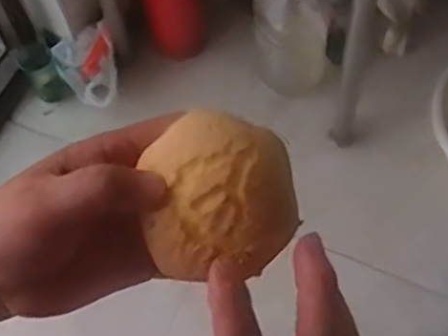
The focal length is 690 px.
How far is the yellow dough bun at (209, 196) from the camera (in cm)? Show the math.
Opposite edges: (205, 109), (205, 281)
Real span ≈ 7.6 cm
Apparent span = 281 - 109 = 172 px
Distance from the camera = focal length * real span / apparent span = 690 * 7.6 / 172 = 30.5 cm
